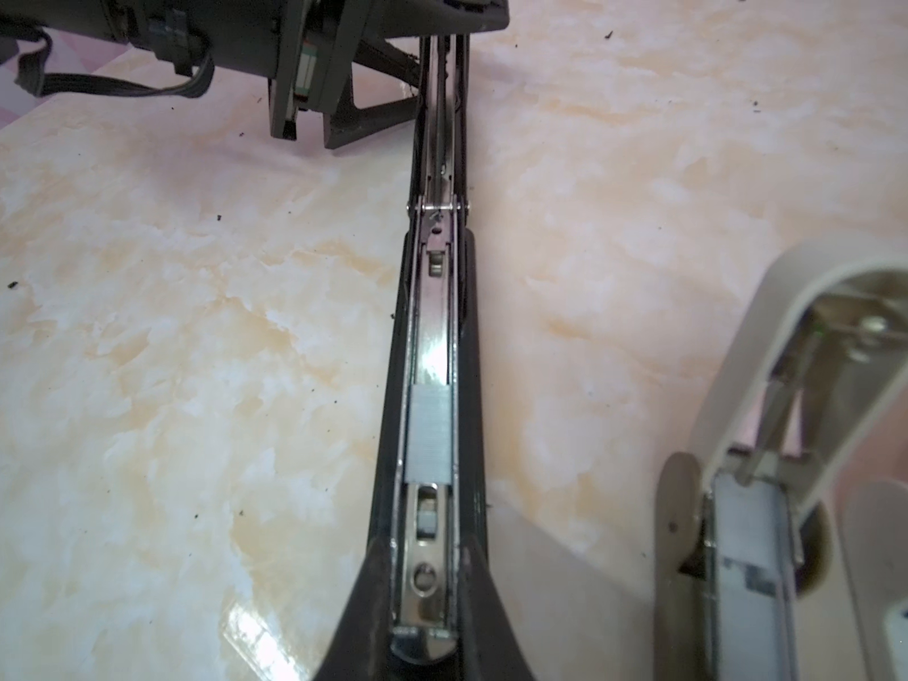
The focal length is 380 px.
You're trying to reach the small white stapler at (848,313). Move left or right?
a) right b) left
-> a
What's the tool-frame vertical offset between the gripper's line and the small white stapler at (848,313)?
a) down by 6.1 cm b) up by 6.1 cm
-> b
